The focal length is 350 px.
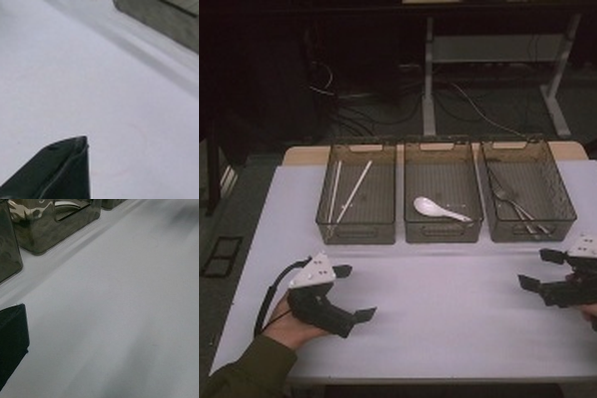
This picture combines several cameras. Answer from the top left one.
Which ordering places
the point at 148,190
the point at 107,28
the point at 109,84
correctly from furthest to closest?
the point at 107,28
the point at 109,84
the point at 148,190

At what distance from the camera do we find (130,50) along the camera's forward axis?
10.40 inches

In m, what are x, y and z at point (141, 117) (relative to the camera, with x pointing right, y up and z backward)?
(0.026, -0.011, -0.214)

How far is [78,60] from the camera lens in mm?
273

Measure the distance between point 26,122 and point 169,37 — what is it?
0.117 meters

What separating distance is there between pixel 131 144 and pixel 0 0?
0.236m

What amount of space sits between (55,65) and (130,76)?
0.062 m

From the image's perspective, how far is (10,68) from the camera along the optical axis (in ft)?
0.942

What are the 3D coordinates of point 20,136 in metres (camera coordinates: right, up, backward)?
(-0.047, -0.024, -0.232)

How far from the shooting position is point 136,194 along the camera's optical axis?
0.176 m

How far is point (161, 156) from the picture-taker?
189mm

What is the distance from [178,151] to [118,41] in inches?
4.64

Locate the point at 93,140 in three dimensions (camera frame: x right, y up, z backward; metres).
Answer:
(-0.003, -0.024, -0.212)

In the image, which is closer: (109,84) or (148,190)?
(148,190)

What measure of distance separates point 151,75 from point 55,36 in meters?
0.100

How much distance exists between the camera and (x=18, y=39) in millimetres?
315

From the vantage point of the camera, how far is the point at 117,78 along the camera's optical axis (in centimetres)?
24.6

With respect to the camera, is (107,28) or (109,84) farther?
(107,28)

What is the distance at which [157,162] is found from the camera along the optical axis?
0.187 m

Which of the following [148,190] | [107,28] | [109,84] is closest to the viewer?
[148,190]

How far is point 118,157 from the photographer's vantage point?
0.197 meters

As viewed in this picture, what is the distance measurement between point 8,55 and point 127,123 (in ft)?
0.430

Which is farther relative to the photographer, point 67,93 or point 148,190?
point 67,93
